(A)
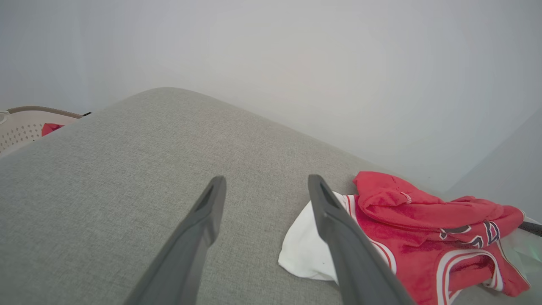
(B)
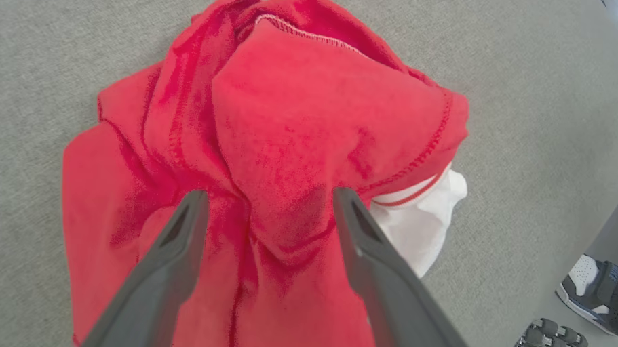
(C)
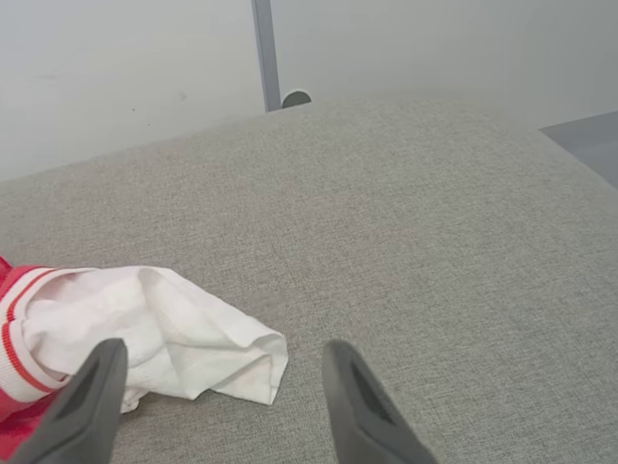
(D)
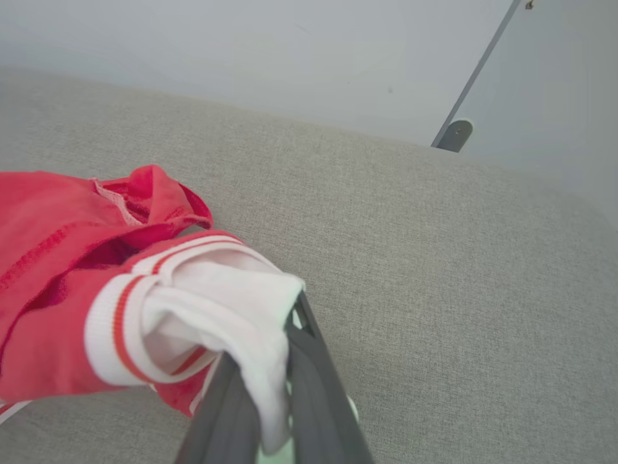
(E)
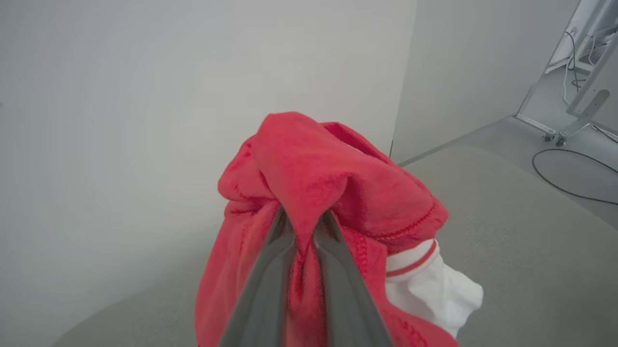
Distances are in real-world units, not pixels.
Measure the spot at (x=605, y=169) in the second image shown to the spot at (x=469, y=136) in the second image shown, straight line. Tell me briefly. approx 17.9 cm
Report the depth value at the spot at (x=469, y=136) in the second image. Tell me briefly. Roughly 28.0 cm from the viewpoint.
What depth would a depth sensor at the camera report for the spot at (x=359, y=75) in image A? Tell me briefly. I'd estimate 57.9 cm.
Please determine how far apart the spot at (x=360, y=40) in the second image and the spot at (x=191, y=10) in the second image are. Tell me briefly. I get 12.9 cm.
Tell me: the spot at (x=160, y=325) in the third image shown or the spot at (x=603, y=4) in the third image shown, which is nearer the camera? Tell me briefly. the spot at (x=160, y=325) in the third image shown
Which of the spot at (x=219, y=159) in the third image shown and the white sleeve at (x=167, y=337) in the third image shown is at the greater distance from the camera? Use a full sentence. It would be the spot at (x=219, y=159) in the third image shown.
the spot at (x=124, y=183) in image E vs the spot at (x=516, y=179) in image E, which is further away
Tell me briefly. Farther: the spot at (x=516, y=179) in image E
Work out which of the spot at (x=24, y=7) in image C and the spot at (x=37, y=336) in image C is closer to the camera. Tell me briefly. The spot at (x=37, y=336) in image C, it seems.
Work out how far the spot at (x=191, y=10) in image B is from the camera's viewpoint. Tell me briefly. Around 21.5 cm.
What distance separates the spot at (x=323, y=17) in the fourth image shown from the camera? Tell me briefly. Its depth is about 42.4 cm.
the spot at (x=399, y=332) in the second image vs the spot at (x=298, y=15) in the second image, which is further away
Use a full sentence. The farther one is the spot at (x=298, y=15) in the second image.
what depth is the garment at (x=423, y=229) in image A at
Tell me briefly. Roughly 25.1 cm from the viewpoint.
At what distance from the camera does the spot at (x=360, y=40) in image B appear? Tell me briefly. 16.1 cm.
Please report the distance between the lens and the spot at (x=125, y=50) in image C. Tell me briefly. 55.5 cm from the camera.
